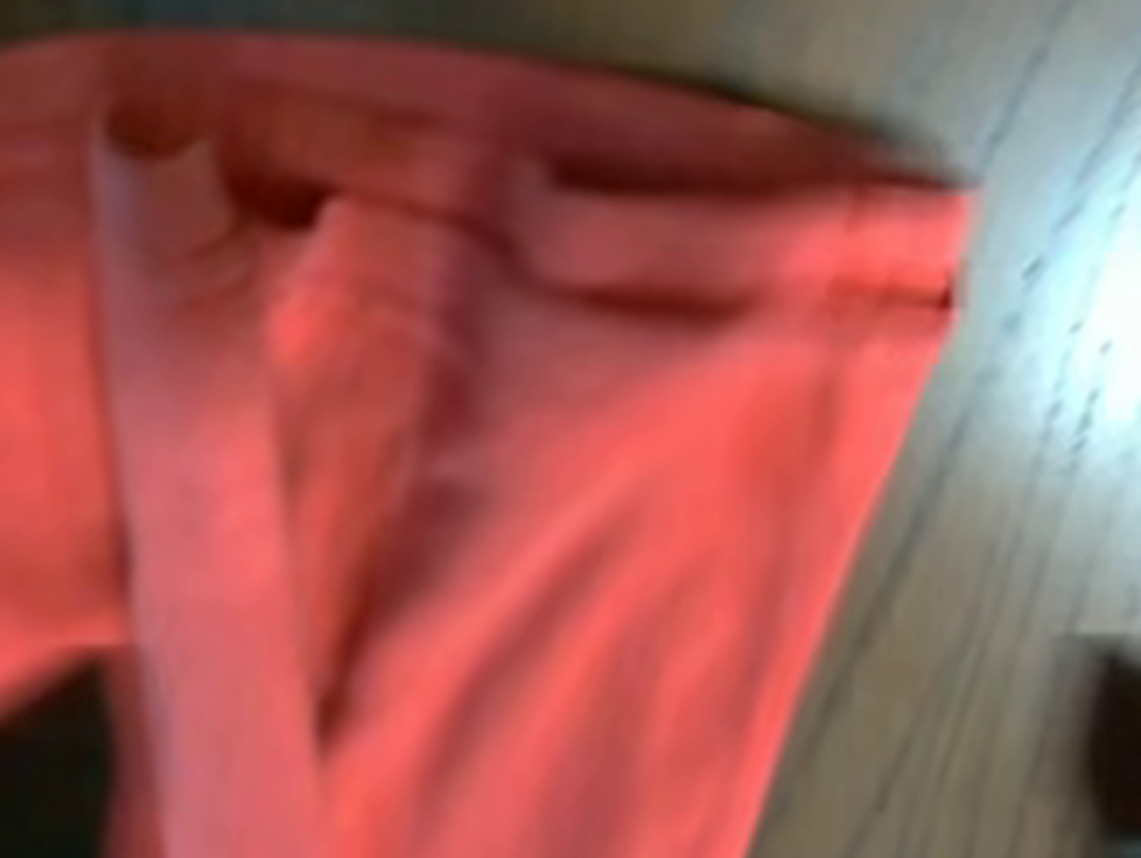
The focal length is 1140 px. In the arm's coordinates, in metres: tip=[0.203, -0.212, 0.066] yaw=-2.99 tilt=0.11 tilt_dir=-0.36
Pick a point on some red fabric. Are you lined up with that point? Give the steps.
Red fabric: at (348, 390)
Going straight down, the gripper lands at: (646, 366)
Error right in the image: about -0.044 m
Error up in the image: about -0.006 m
Image right, in the arm's axes = (cos(yaw), sin(yaw)) = (cos(-2.99), sin(-2.99)) = (-0.989, -0.151)
Image up, in the arm's axes = (-sin(yaw), cos(yaw)) = (0.151, -0.989)
Move = error right * image right + error up * image up = -0.044 * (-0.989, -0.151) + (-0.006) * (0.151, -0.989) = (0.043, 0.013) m
Goal = tip + move = (0.203, -0.212) + (0.043, 0.013) = (0.246, -0.199) m
Distance to move = sqrt(0.043^2 + 0.013^2) = 0.045 m
Lined up (within 0.02 m)? 0.045 >= 0.02, so no
